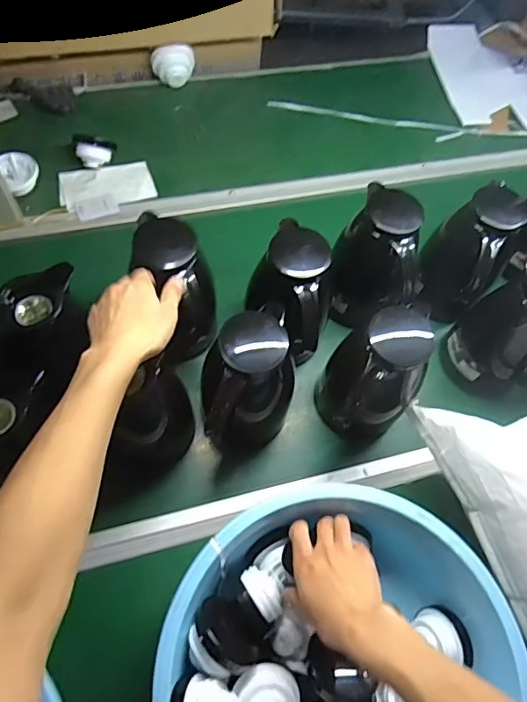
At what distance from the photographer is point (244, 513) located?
55.0 cm

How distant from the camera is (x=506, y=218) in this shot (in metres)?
0.68

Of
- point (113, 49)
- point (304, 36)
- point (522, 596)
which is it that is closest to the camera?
point (522, 596)

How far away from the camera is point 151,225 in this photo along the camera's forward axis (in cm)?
63.9

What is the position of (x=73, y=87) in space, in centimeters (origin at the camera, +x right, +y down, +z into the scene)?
(-39.7, -55.1, 103.7)

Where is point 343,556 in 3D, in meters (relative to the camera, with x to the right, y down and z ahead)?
(0.081, 0.208, 0.502)

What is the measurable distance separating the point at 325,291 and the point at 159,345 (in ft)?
0.87

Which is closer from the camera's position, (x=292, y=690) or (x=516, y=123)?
(x=292, y=690)

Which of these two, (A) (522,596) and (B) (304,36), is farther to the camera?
(B) (304,36)

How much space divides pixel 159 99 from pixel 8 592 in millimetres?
1007

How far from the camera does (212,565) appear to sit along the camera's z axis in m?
0.53

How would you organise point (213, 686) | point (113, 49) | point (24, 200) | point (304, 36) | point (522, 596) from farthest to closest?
1. point (304, 36)
2. point (113, 49)
3. point (24, 200)
4. point (522, 596)
5. point (213, 686)

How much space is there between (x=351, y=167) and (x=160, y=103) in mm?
422

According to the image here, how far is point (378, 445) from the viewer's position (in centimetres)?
73.3

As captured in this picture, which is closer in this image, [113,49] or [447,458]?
[447,458]

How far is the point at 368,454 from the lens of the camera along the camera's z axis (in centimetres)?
73.3

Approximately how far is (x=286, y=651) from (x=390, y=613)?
178 millimetres

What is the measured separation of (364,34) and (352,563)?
2.04 metres

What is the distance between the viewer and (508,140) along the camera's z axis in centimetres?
106.0

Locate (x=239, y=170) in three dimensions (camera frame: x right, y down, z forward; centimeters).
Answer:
(-5.0, -37.4, 102.8)

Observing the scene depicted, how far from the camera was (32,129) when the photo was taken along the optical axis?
0.97 meters

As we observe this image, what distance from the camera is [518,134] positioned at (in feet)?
3.51

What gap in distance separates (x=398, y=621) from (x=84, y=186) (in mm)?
845
